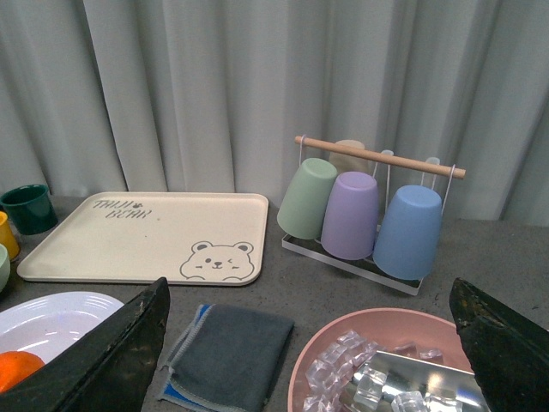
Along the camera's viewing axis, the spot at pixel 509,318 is 8.0 cm out.
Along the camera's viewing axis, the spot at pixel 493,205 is 66.2 cm out.
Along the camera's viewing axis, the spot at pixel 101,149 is 67.2 cm out.
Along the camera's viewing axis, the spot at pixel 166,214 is 67.4 cm out.
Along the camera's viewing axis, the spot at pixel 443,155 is 61.7 cm out.
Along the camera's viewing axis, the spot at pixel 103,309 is 42.8 cm out.
